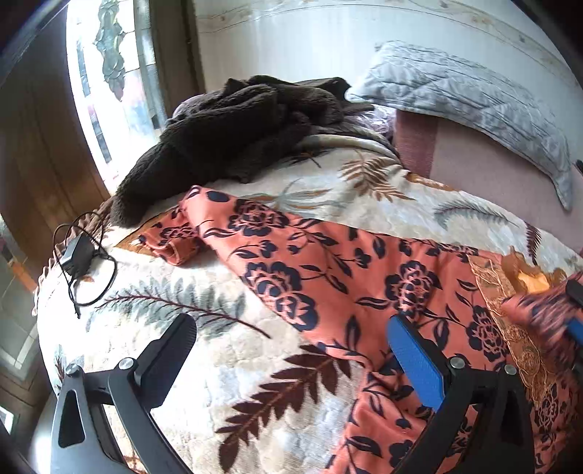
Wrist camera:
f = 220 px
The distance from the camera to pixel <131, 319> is 194 mm.
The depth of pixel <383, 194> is 342 mm.
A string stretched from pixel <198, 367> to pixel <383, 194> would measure 352 mm.
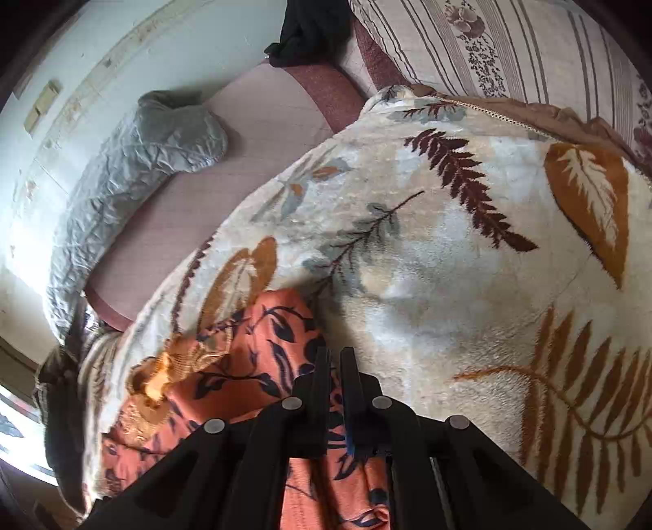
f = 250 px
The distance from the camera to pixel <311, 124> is 382 mm.
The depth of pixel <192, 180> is 359 mm.
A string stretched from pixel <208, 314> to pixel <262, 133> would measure 313 mm.
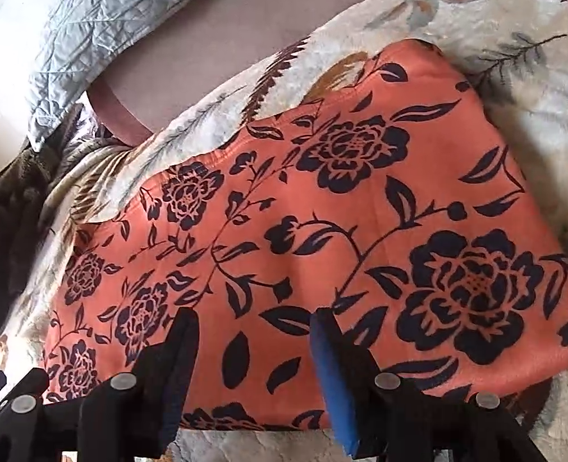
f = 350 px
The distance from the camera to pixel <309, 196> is 216 mm.
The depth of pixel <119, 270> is 323 mm.
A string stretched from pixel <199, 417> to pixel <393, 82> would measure 263 mm.
